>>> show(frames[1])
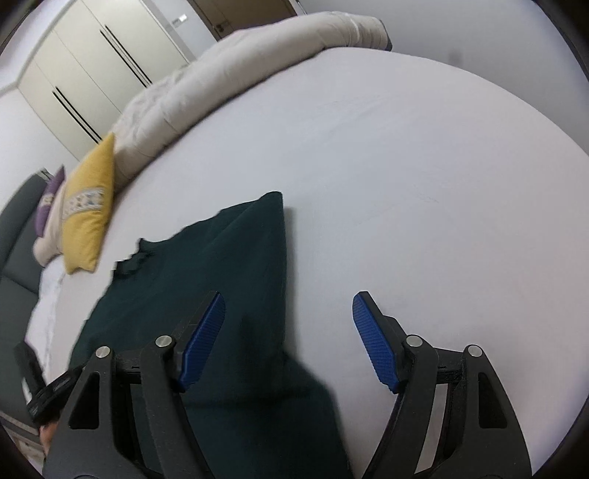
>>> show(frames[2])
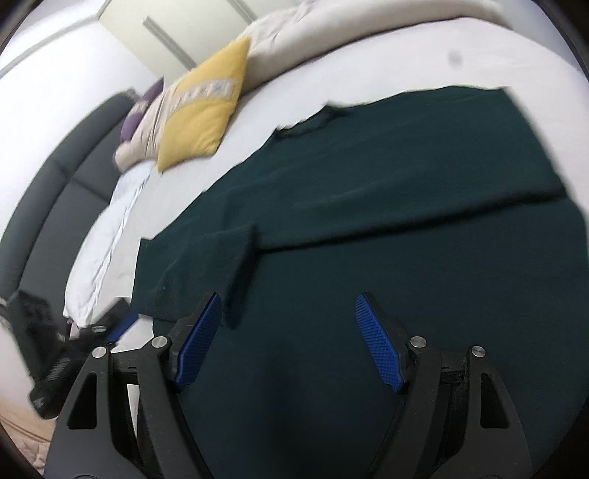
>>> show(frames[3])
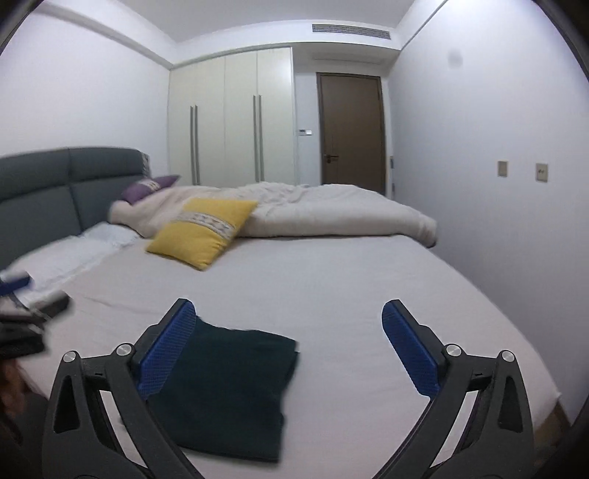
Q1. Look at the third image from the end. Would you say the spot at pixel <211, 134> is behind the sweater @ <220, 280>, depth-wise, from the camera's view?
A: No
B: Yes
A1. B

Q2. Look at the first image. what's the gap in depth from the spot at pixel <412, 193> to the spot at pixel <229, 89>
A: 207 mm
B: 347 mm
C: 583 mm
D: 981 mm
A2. B

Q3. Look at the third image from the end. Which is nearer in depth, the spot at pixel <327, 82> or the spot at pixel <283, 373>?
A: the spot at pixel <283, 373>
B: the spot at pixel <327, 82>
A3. A

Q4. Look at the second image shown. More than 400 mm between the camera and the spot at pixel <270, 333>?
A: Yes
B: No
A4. B

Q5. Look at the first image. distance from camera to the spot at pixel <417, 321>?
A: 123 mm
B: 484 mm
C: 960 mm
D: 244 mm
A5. A

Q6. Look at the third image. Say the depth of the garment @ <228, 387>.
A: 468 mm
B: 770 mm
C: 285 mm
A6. C

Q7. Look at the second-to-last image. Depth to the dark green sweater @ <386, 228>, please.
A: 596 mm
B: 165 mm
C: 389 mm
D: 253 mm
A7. B

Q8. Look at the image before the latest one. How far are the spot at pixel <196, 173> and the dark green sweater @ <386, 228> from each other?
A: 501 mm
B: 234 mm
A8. A

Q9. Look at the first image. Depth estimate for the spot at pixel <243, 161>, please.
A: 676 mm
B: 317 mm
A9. B

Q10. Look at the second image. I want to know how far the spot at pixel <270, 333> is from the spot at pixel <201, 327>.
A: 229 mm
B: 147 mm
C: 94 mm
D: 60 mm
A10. C

